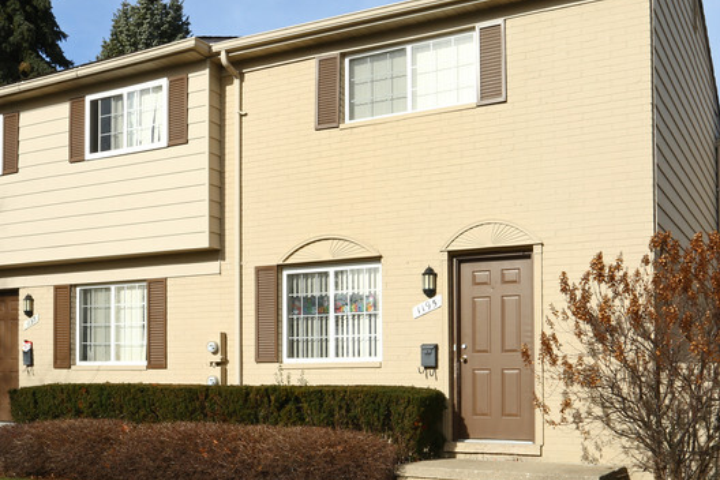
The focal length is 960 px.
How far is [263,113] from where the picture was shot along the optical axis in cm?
1232

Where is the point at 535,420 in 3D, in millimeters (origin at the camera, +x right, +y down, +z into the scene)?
(1817, 1877, 10146)

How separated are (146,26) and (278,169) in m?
20.9

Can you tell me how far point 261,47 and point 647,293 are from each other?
5842 mm

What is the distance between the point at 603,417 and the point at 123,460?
5232 millimetres

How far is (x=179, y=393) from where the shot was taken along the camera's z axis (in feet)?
38.2

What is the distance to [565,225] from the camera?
1011cm

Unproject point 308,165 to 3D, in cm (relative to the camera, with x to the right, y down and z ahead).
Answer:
(-64, -93, 1188)

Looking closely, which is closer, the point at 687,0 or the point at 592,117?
the point at 592,117

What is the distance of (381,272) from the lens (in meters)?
11.3

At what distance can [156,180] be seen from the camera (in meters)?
12.7

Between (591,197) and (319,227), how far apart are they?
3.34 m

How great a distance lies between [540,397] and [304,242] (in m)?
3.45

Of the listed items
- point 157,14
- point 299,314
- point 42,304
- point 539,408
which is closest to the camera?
point 539,408

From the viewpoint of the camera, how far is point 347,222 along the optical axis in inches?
452

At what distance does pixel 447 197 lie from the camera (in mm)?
10843

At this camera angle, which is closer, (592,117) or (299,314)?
(592,117)

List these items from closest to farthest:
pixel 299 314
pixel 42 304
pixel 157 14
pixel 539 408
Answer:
1. pixel 539 408
2. pixel 299 314
3. pixel 42 304
4. pixel 157 14

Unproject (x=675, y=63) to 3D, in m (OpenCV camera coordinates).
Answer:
(3.68, -2.07, 11.35)

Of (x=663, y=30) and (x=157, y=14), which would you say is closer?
(x=663, y=30)

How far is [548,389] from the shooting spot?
1002 centimetres

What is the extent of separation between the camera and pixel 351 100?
11766 mm

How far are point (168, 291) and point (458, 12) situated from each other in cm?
534
